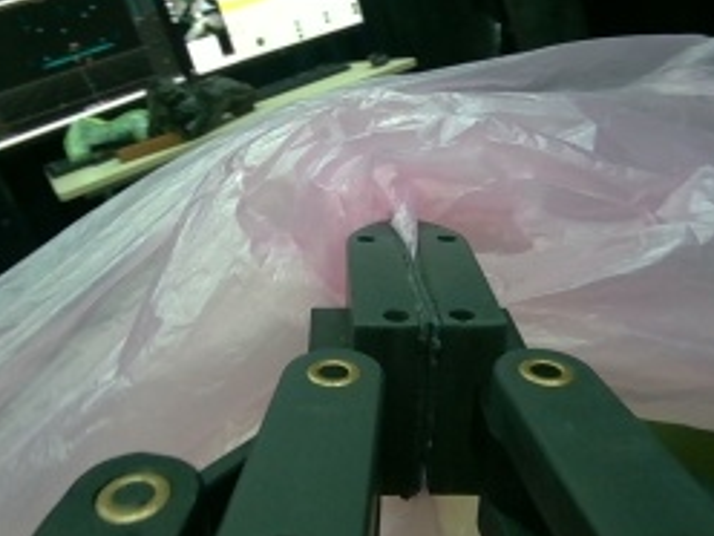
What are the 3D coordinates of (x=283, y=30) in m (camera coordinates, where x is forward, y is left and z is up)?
(1.939, 0.230, 0.742)

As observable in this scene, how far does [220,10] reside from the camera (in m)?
1.841

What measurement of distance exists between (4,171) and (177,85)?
55.3 cm

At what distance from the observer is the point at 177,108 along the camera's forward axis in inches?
57.75

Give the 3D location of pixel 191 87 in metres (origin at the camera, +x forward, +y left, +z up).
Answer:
(1.522, 0.407, 0.442)

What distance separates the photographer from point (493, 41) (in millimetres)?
1854

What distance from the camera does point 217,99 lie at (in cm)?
153.7

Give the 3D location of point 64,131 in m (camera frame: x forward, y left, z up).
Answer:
(1.686, 0.800, 0.374)

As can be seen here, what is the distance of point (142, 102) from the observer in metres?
1.801

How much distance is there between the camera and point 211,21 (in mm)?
1839

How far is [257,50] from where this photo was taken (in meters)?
1.917

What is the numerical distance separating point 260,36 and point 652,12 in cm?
114.7

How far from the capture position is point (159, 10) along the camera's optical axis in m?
1.778

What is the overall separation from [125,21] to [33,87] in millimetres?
318

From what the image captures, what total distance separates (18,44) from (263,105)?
656mm

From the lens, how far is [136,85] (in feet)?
5.868

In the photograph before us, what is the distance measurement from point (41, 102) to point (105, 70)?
19.4 cm
